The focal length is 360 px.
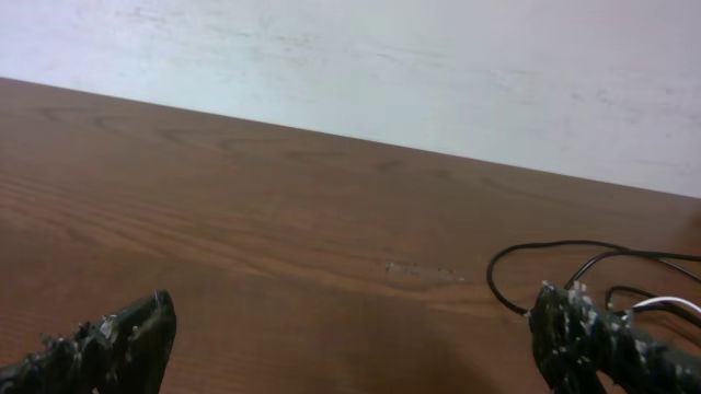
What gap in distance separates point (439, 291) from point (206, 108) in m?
0.502

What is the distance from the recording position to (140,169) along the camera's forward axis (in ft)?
1.443

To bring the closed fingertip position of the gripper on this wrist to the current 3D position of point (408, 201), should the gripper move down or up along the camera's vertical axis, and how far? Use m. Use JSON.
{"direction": "up", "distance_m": 0.026}

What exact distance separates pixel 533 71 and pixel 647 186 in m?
0.300

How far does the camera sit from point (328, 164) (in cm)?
52.1

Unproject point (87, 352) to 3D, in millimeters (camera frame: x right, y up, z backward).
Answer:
(-46, -28, -62)

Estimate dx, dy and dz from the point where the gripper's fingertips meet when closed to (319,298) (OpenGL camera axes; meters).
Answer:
(-0.024, -0.055, -0.215)

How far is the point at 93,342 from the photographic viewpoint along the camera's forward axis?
65 millimetres

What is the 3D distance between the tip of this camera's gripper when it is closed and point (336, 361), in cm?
18.8

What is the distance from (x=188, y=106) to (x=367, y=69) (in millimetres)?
319

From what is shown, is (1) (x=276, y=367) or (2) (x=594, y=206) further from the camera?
(2) (x=594, y=206)

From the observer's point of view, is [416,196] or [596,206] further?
[596,206]

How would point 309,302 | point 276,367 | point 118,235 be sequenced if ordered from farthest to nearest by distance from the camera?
1. point 118,235
2. point 309,302
3. point 276,367

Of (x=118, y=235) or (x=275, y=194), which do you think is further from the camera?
(x=275, y=194)

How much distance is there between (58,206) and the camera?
36.2cm

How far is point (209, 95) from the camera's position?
60.9cm

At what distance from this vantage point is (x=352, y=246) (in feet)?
1.222

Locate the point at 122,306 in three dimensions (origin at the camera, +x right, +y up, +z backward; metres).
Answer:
(-0.175, -0.087, -0.274)

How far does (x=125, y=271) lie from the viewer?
0.995ft

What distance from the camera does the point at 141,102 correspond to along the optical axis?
62.1 cm

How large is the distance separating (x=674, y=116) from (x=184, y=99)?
79.5 cm

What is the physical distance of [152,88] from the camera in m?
0.611

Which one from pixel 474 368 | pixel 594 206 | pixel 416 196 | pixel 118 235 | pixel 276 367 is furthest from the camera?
pixel 594 206

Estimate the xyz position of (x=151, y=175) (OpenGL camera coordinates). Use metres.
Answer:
(-0.239, 0.024, -0.431)

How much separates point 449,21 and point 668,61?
322 millimetres

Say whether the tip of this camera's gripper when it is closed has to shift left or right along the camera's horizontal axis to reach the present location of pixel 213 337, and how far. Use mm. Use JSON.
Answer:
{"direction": "left", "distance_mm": 100}

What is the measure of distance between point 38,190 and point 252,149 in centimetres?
25.1
